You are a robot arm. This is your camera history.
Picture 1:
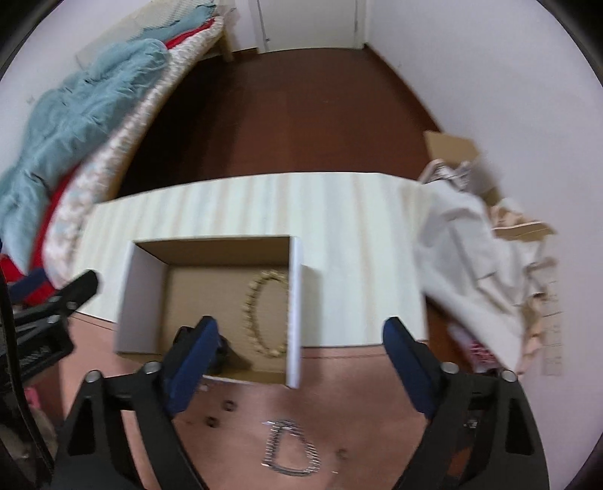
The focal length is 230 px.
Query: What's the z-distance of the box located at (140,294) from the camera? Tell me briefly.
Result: Roughly 20.9 cm.
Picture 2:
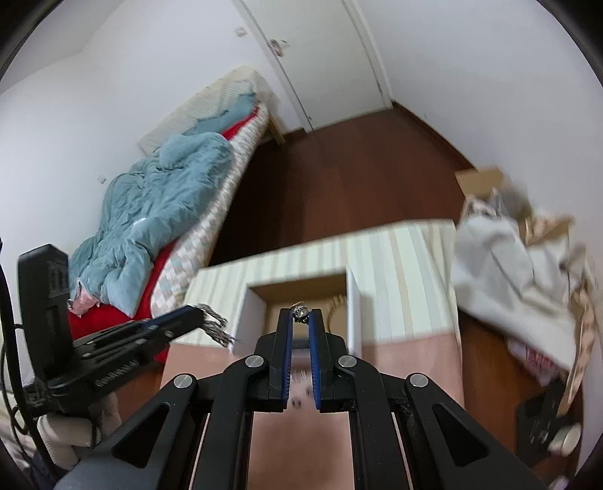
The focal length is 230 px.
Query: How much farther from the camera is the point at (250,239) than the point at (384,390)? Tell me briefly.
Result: Something like 129.4 cm.
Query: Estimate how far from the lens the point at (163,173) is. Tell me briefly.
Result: 128.0 cm, roughly.
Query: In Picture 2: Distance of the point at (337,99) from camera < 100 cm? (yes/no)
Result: no
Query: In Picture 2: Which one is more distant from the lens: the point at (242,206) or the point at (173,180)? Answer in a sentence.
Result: The point at (242,206) is more distant.
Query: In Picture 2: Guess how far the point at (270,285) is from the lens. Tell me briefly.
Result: Looks like 37.4 cm.
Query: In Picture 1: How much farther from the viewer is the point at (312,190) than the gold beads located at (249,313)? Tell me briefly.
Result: Roughly 5.6 cm.
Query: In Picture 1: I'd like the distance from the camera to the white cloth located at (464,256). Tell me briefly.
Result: Approximately 49.1 cm.
